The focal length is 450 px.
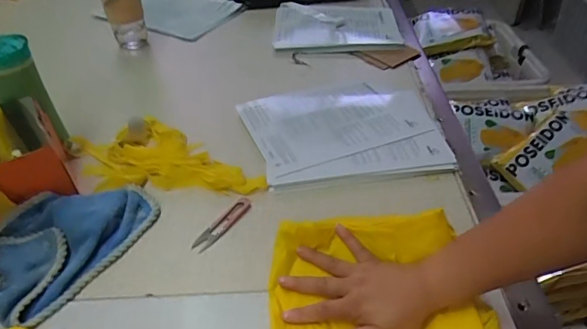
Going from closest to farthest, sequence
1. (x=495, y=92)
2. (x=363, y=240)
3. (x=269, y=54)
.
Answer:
(x=363, y=240), (x=269, y=54), (x=495, y=92)

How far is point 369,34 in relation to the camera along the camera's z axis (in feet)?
3.597

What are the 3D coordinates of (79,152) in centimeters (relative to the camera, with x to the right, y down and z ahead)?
(-35.3, -2.0, 75.6)

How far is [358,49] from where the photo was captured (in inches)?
40.43

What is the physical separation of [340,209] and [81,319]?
35.5 cm

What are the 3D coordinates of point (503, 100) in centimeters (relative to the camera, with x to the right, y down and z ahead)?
(88.1, -26.9, 184.2)

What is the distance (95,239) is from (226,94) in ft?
1.825

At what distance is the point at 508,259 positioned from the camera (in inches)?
16.05

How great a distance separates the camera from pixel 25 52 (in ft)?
2.092

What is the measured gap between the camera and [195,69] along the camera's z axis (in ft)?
3.319

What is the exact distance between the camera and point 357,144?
28.65 inches

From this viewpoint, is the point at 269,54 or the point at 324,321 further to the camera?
the point at 269,54

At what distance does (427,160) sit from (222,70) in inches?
20.73

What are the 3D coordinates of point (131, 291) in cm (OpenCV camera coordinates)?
(-19.6, 15.4, 54.8)

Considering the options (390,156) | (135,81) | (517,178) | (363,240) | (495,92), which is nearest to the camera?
(363,240)

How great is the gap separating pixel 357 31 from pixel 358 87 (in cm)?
27.4

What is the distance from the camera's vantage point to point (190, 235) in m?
0.609

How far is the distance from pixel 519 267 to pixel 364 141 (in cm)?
36.5

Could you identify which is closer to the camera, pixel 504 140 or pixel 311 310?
pixel 311 310

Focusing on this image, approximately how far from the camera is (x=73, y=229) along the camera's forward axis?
58.8cm

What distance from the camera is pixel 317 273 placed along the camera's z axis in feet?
1.703

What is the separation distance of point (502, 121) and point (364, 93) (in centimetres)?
100.0

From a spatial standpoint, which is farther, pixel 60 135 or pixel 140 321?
pixel 60 135
